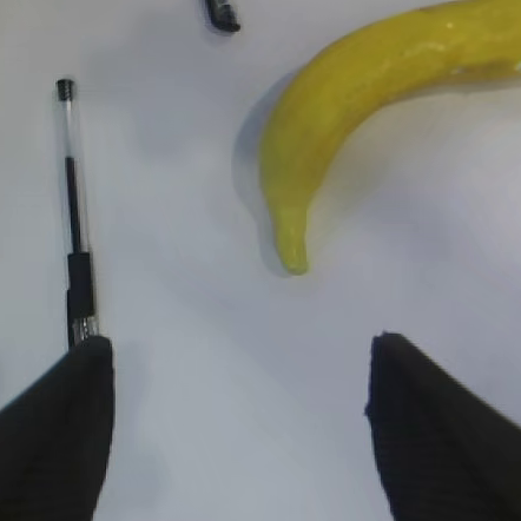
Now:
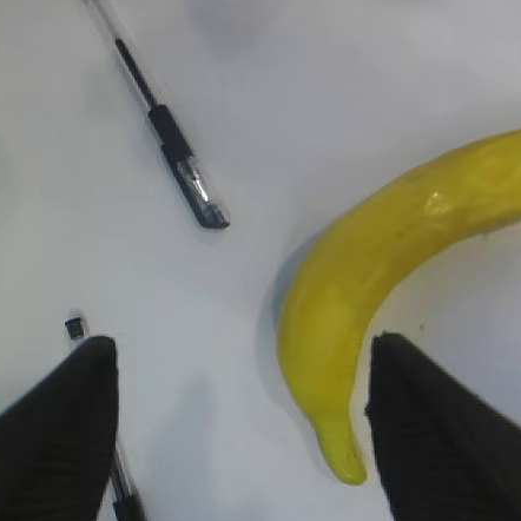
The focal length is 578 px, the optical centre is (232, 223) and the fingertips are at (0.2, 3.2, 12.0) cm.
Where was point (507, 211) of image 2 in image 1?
[496, 58]
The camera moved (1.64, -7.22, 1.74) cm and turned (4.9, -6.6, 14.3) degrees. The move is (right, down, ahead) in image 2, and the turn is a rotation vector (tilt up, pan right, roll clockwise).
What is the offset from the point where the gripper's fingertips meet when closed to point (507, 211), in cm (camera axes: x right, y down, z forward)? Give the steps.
Match in image 1: (496, 58)
Lens distortion: small
Corrected for the turn = (496, 58) rotated by (-4.9, 6.6, -14.3) degrees = (527, 32)
Disparity in y = 32 - 211 = -179 px
Pixels from centre = 32 - 223 = -191 px
Depth = (focal length · move down - pixels from centre · move ahead) / disparity = (578 · (-7.22) - (-191) · 1.74) / (-179) = (-4173.16 - (-332.34)) / (-179) = -3840.82 / (-179) = 21.5 cm
Right of the camera = (x - centre x) · depth / focal length = (507 - 232) · 21.5 / 578 = 10.2 cm
Down from the camera = (y - centre y) · depth / focal length = (211 - 223) · 21.5 / 578 = -0.4 cm
From the fingertips = (right, down, depth) - fingertips = (10.2, -0.4, 21.5) - (0.2, 3.2, 12.0) = (10.0, -3.6, 9.5) cm
Would the fingertips close on that exact spot? no
